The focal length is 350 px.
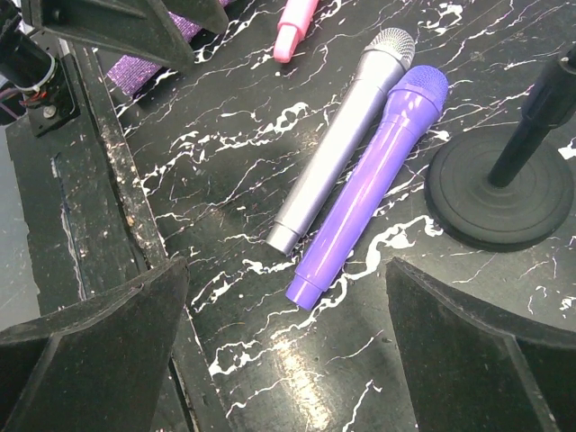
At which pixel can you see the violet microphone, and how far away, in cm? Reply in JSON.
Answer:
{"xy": [369, 199], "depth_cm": 29.0}

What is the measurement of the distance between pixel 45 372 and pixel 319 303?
0.253 meters

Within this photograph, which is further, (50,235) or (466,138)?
(50,235)

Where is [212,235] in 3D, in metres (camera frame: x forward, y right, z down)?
(0.351, -0.075, 0.016)

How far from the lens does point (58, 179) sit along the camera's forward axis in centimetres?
43.2

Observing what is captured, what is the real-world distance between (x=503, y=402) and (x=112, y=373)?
3.48 inches

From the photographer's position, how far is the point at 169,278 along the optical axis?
129mm

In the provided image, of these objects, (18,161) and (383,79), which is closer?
(383,79)

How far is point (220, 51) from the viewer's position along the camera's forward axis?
17.11 inches

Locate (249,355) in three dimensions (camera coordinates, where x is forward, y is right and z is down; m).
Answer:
(0.303, -0.033, 0.117)

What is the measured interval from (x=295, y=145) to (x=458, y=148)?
0.152 m

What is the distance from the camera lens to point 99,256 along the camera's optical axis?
381mm

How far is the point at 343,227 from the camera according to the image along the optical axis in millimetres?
287

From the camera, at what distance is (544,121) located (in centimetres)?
19.2

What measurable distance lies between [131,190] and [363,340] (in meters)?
0.299

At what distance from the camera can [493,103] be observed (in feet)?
1.057

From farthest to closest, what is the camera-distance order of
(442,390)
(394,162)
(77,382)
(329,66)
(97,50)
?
1. (97,50)
2. (329,66)
3. (394,162)
4. (442,390)
5. (77,382)

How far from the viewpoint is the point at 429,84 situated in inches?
11.54
